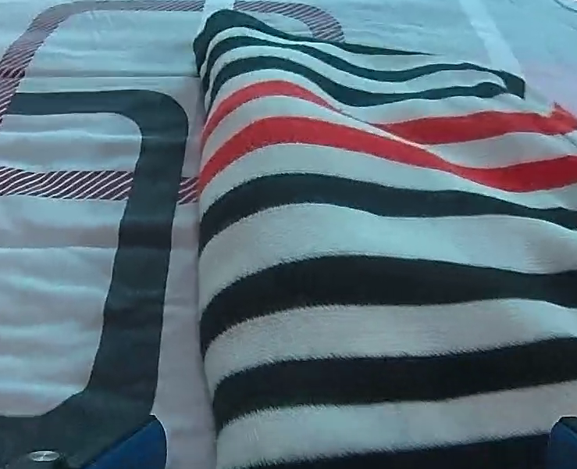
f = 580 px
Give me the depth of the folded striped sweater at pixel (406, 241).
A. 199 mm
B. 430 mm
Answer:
A.
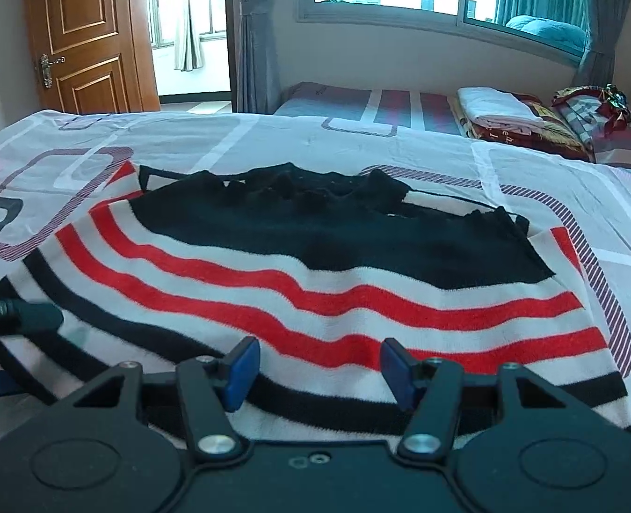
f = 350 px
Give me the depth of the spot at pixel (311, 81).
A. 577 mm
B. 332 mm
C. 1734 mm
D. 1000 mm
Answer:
C.
